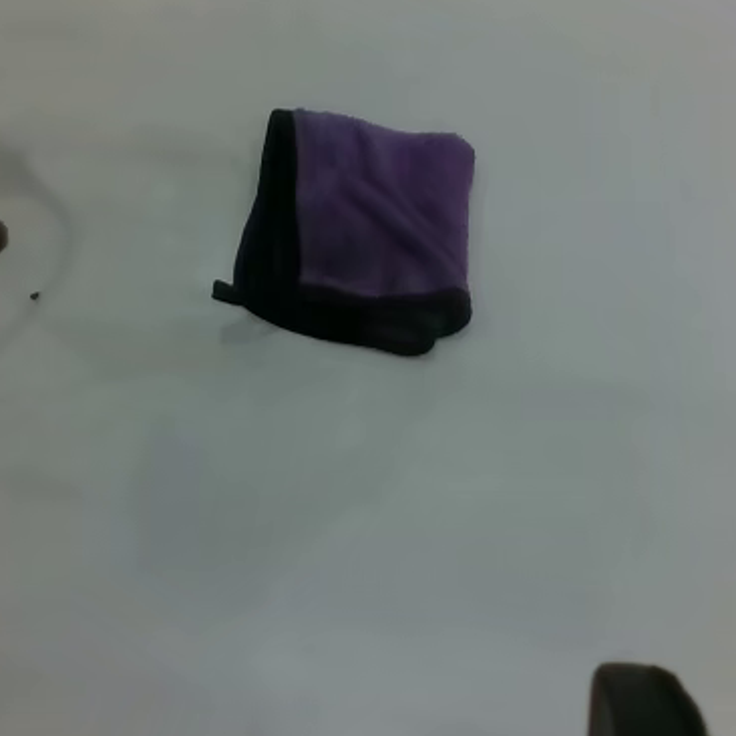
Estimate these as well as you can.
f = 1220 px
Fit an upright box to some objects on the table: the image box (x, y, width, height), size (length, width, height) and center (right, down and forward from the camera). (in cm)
- purple cloth: [294, 111, 181, 187], [10.0, 8.6, 2.0], [0.6, -7.7, 59.9] cm

